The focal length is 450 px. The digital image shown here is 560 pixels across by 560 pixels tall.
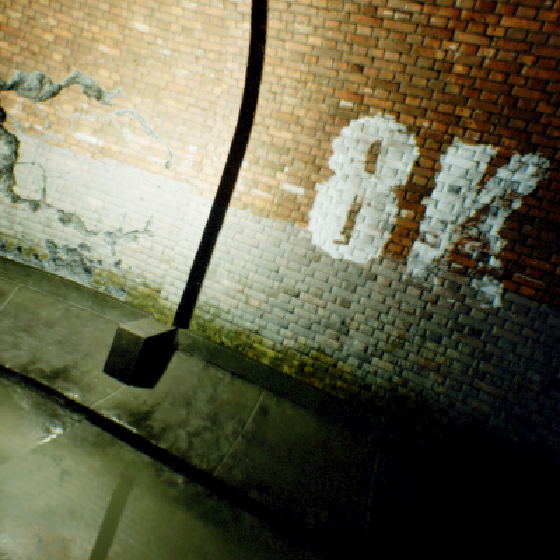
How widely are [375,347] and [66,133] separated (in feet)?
14.7

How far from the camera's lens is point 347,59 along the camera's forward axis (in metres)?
4.39

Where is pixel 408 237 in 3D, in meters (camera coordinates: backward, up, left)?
(-4.84, 0.47, -1.31)

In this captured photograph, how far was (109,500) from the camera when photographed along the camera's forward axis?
10.7 ft

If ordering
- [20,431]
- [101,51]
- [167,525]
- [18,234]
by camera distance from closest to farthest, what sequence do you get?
[167,525], [20,431], [101,51], [18,234]

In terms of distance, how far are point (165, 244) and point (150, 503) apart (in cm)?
291

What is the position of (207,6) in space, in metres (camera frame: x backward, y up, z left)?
(-4.46, 2.95, 0.77)

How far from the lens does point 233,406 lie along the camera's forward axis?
4.81 m

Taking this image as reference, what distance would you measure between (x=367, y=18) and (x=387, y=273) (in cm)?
253

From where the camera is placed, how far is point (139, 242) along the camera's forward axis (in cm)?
545

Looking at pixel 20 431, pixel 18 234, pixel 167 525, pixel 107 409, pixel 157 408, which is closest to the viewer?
pixel 167 525

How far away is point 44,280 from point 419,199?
456 cm

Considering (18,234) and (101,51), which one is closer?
(101,51)

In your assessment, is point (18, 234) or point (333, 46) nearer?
point (333, 46)

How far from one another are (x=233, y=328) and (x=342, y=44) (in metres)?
3.28

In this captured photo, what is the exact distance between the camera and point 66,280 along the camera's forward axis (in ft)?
17.9

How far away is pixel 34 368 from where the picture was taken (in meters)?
4.28

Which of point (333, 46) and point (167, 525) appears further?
point (333, 46)

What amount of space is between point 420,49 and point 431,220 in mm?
1668

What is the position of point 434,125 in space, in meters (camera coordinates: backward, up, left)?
(-4.49, 1.55, -1.51)

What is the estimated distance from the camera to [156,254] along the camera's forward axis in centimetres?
543

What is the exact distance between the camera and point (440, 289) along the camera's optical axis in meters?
4.82

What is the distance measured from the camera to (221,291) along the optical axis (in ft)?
17.4
